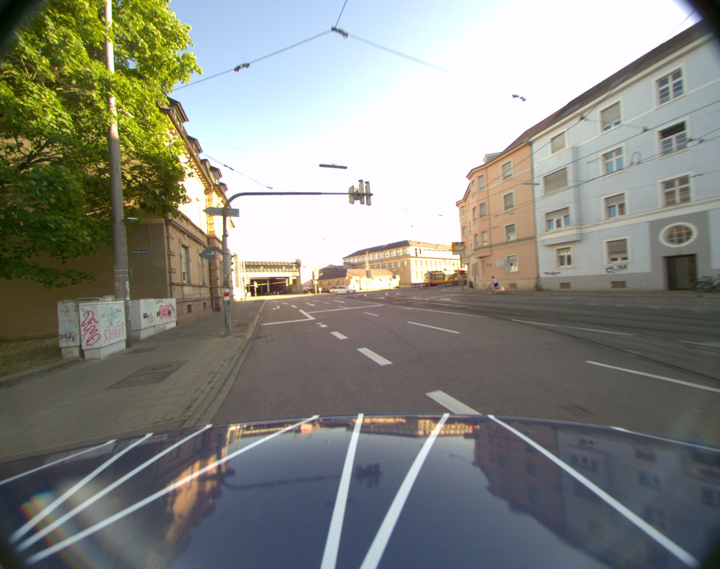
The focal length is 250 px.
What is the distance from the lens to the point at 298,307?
23237mm

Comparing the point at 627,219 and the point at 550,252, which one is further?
the point at 550,252

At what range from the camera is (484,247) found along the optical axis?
3037 centimetres

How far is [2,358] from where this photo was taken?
6723 mm

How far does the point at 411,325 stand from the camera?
9993 mm

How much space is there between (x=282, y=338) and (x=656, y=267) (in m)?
24.5

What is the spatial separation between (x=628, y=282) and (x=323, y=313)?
2234 cm

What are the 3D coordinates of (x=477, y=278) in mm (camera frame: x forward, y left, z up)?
(36855, -16856, 1266)

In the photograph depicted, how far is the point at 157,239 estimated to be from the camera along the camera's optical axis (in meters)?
11.9

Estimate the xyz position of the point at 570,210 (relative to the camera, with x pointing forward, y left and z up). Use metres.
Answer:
(21.39, -17.72, 6.50)

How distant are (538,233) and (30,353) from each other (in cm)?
3262

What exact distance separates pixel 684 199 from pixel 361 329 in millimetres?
22454

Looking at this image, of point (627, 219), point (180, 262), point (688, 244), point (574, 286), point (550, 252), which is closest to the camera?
point (180, 262)

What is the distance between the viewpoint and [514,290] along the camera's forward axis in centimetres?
2741

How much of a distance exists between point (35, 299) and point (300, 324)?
10.8 metres

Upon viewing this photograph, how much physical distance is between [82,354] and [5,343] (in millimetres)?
7996

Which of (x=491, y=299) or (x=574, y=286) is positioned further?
(x=574, y=286)

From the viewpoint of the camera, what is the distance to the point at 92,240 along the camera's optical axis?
713 cm

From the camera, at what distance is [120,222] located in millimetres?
7578

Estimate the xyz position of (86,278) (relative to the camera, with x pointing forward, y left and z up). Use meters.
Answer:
(9.97, 10.83, 0.34)

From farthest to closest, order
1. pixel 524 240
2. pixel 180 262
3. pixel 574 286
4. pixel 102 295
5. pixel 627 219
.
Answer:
pixel 524 240 → pixel 574 286 → pixel 627 219 → pixel 180 262 → pixel 102 295

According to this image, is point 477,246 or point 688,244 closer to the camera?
point 688,244

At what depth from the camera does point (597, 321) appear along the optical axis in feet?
27.7
